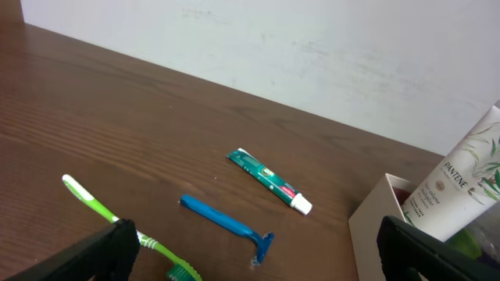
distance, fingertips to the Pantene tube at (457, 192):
23.9 cm
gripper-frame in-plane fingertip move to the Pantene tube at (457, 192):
right 19.3 cm; down 7.5 cm
